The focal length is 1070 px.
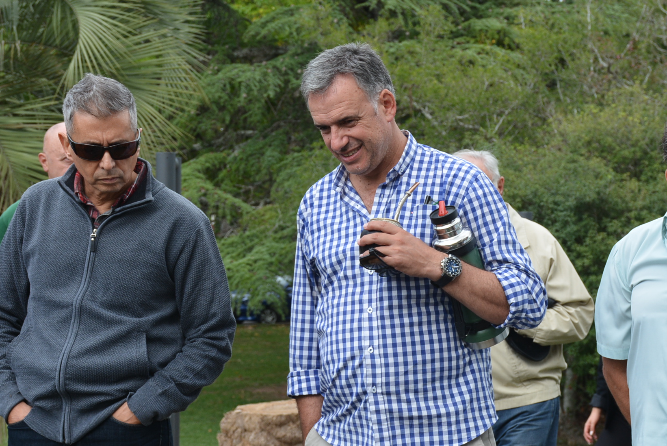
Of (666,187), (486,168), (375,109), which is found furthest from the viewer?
(666,187)

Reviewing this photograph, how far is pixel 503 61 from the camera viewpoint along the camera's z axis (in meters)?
15.5

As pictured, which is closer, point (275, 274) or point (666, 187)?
point (666, 187)

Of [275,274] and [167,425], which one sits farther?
[275,274]

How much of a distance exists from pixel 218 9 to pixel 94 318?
1640 centimetres

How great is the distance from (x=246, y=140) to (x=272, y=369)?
6252mm

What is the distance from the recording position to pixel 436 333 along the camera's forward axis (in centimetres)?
310

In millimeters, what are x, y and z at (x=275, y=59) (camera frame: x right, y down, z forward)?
(-958, -2709, 17762)

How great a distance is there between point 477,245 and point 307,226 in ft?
1.91

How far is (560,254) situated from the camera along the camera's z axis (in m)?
5.00

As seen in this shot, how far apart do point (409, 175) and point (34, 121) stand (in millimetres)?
6460

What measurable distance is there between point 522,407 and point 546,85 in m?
11.4

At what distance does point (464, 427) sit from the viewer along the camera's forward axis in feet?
10.0

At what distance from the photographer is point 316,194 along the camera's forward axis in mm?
3384

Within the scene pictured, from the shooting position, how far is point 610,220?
1226 cm

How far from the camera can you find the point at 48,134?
502 cm

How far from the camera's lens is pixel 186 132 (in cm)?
1520

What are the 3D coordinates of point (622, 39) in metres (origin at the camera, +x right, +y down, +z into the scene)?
(4.19, -2.66, 15.46)

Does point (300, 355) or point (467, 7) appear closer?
point (300, 355)

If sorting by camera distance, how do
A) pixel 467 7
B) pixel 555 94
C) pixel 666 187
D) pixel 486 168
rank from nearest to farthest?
pixel 486 168 < pixel 666 187 < pixel 555 94 < pixel 467 7

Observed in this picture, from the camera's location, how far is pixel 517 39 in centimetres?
1628

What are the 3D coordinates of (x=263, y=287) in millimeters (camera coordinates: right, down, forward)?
(-1004, 916, 15267)

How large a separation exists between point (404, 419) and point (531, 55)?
1270 centimetres
